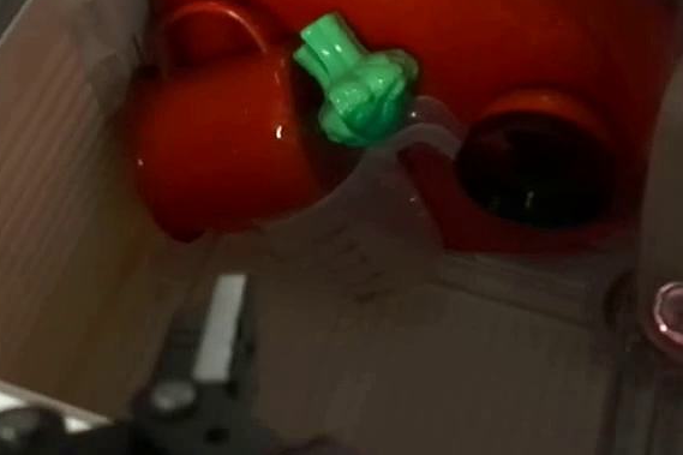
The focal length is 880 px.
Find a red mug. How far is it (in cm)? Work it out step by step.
Position in the image: (239, 161)
Endpoints: (164, 17), (269, 217)
Apparent span = √((269 − 164)² + (217 − 17)²) = 226 px
Real span ≈ 10.4 cm
Distance = focal length × real span ÷ apparent span = 880 × 10.4 ÷ 226 = 40.5 cm
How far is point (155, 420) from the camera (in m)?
0.111
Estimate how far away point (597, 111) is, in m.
0.383
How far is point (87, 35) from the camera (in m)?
0.348
